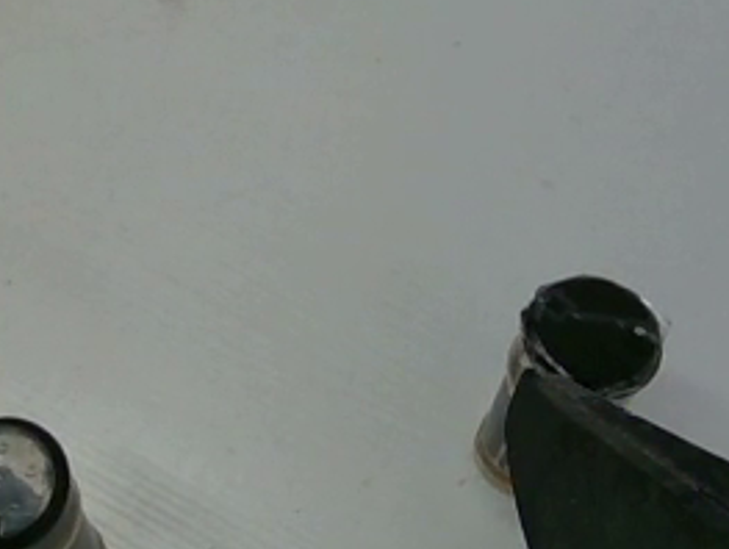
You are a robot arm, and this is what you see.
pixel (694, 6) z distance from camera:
54.7 centimeters
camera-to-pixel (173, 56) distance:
50.9 centimeters
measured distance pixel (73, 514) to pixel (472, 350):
18.7 centimeters
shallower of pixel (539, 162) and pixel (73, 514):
Pixel (73, 514)
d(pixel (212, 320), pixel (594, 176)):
17.9 centimeters
